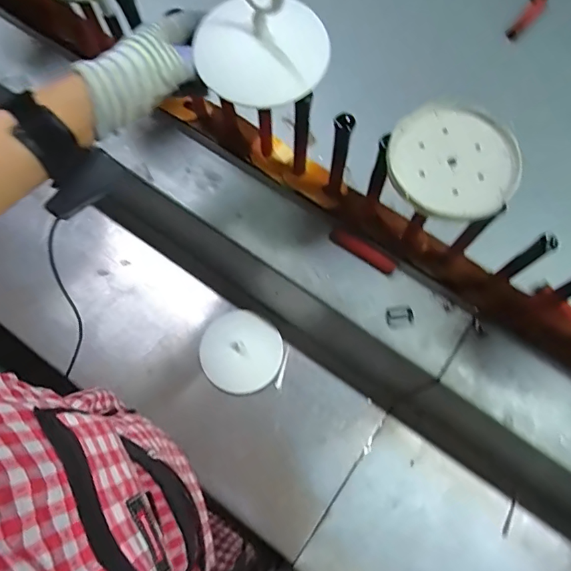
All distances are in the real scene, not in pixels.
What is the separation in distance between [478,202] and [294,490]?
18.86 inches

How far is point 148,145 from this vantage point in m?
0.615

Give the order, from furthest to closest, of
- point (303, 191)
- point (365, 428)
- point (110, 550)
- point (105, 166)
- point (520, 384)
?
point (365, 428), point (303, 191), point (520, 384), point (105, 166), point (110, 550)

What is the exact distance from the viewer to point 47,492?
241mm

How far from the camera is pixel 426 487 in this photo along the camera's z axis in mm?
648

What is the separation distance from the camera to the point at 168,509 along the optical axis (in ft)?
1.348

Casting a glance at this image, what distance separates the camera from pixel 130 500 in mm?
305

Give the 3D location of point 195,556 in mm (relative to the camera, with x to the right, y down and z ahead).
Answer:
(-81, 246, 415)

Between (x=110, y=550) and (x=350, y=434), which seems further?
(x=350, y=434)

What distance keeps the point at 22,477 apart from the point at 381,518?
0.535 metres

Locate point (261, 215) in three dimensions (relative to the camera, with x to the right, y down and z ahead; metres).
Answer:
(-0.031, -0.091, 0.589)

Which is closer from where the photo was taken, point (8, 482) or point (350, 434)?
point (8, 482)

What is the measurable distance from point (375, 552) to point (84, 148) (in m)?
0.615

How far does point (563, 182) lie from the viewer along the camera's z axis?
2.627ft

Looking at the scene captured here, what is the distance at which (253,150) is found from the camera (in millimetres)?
588

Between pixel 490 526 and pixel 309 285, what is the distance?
1.402ft

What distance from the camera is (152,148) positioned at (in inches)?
24.19

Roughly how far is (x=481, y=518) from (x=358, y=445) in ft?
0.633

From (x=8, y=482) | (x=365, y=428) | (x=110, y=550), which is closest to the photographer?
(x=8, y=482)

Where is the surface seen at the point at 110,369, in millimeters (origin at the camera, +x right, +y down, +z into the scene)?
(-266, 127, 692)

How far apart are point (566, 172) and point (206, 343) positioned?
68.2 centimetres

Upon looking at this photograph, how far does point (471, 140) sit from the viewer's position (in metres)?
0.403

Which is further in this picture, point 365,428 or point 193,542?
point 365,428
